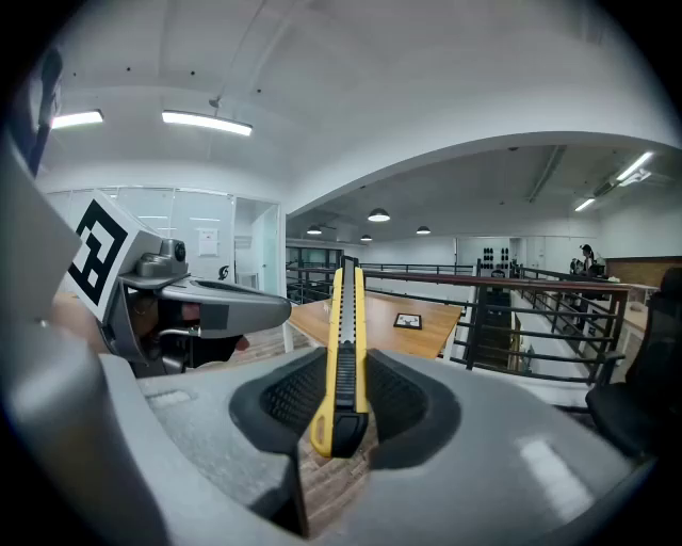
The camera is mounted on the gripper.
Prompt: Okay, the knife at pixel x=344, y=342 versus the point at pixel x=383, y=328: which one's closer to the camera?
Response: the knife

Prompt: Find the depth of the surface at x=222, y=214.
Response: approximately 2.45 meters

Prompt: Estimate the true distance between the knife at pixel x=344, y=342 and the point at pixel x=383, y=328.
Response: approximately 0.78 meters

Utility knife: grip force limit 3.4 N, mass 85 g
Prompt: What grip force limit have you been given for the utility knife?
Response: 3.4 N

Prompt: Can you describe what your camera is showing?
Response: Gripper jaws hold a yellow and black utility knife upright in an office with a wooden table, dark railings and ceiling lights, while another gripper-like device with a black-and-white marker is on the left.

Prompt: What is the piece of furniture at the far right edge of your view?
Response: A black office chair

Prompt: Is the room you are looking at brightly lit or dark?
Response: Brightly lit

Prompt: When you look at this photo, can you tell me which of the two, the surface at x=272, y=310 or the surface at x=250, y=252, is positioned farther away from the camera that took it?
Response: the surface at x=250, y=252

